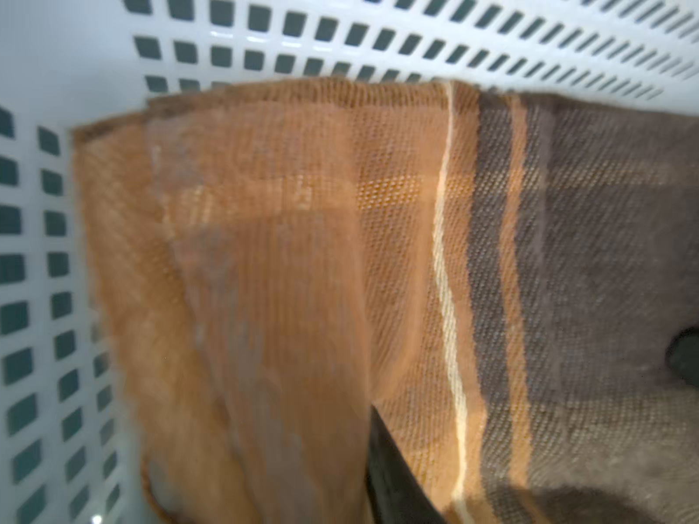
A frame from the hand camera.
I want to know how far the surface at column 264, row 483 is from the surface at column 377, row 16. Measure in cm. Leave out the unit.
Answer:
12.8
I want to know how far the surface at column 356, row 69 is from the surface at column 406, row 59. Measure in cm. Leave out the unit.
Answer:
1.8
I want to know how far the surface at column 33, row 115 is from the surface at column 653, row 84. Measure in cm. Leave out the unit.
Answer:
21.1
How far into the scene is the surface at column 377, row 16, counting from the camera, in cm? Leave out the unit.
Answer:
9.0
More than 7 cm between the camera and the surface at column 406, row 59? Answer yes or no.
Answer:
yes
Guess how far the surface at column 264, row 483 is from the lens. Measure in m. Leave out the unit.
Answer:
0.074
